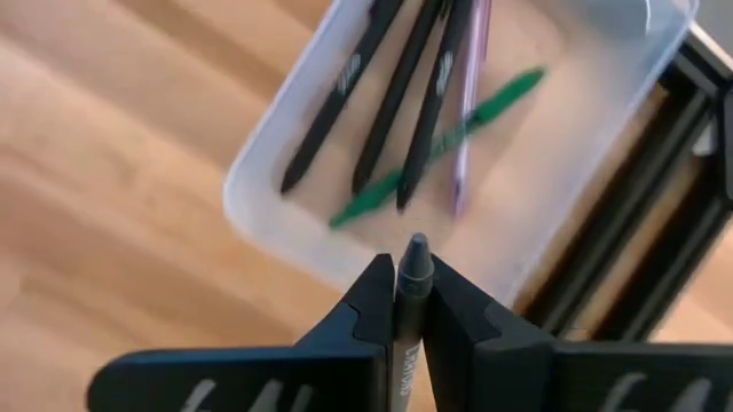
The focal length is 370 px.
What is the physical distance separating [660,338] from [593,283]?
7.2cm

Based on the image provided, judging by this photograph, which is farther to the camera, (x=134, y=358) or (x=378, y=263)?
(x=378, y=263)

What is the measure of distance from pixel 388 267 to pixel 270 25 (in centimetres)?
15.4

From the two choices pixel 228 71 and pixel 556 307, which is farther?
pixel 556 307

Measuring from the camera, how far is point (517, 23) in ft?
0.69

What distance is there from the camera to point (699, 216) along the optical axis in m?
0.23

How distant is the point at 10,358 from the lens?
7.55 inches

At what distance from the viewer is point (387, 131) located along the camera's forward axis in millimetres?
204

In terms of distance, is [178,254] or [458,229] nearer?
[178,254]

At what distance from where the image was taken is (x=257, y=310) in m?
0.21

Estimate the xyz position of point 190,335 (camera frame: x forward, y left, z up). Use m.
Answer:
(0.206, 0.102, -0.073)

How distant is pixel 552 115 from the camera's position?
0.724 feet

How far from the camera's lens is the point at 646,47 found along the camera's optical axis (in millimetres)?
175

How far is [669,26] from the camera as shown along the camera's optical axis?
0.565 ft

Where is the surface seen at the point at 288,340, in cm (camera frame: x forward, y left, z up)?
(21.6, 5.0, -7.8)

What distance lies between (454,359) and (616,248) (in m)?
0.21

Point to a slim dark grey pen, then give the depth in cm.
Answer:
[409,300], 8.2 cm

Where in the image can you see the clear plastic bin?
[263, 160]

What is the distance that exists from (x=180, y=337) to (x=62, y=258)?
72 mm
